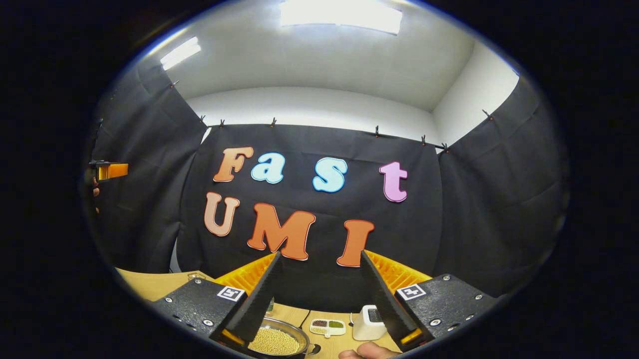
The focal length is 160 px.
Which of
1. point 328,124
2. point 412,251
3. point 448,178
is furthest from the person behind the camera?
point 328,124

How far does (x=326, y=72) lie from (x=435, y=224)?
2280 millimetres

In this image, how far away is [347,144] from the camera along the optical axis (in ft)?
3.152

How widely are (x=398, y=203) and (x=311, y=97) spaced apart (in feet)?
6.292

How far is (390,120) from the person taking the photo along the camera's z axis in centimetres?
181.8

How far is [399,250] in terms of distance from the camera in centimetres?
72.2

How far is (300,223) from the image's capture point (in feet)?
2.603

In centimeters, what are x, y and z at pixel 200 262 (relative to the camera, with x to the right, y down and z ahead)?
(-84.9, 63.7, 74.5)

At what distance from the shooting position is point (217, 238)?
2.601 feet

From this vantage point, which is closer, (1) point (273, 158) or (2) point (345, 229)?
(2) point (345, 229)

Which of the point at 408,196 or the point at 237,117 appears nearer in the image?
the point at 408,196

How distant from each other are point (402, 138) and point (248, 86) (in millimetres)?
2436

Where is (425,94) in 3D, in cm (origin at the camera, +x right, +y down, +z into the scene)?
(156.2, -150.4, 161.4)

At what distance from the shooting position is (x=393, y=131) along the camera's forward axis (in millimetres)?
1766

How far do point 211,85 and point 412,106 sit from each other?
11.120 feet

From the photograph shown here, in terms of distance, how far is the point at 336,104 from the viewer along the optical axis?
1.870 meters

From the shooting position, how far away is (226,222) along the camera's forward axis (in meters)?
0.811

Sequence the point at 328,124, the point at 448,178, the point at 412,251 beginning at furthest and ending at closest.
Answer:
the point at 328,124
the point at 448,178
the point at 412,251

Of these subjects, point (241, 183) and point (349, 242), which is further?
point (241, 183)

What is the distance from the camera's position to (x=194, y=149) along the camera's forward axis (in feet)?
3.071

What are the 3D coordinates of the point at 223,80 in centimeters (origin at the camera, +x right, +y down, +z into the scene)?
(-158.9, -191.1, 168.1)

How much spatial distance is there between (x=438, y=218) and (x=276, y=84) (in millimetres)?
2674

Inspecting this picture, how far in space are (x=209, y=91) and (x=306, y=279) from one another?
338.5cm
